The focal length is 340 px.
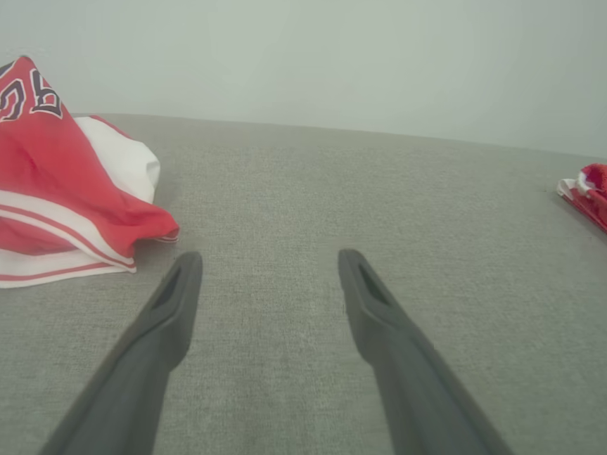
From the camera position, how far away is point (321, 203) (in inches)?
11.51

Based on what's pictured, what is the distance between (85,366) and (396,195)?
27.1 centimetres

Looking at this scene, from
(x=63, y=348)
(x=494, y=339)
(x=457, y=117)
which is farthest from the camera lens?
(x=457, y=117)

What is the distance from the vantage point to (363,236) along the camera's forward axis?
0.268 meters

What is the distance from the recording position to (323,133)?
422 millimetres

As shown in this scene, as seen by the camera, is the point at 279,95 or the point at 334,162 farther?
the point at 279,95

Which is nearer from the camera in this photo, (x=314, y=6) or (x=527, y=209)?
(x=527, y=209)

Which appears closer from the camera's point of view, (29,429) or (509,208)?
(29,429)

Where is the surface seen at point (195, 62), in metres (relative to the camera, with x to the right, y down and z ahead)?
(-0.176, -0.269, 0.550)

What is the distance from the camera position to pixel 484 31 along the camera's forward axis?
600mm

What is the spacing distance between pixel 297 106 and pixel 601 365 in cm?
54.3

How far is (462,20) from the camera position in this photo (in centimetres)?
58.2

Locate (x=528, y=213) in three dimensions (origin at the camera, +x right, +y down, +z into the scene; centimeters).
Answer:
(21.5, -1.3, 34.2)

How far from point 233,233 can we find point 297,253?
0.158ft

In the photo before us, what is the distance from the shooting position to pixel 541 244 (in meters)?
0.303

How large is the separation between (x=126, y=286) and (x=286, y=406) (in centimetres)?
11.5

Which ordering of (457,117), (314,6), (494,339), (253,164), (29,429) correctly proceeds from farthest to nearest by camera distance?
(457,117)
(314,6)
(253,164)
(494,339)
(29,429)

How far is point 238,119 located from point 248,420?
0.549 meters

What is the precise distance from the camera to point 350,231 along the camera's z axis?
0.271m

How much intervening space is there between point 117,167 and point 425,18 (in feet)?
1.829

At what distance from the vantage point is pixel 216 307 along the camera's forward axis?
19.7cm

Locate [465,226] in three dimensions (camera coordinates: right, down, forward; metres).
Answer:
(0.137, -0.001, 0.303)

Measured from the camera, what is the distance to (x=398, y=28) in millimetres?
573
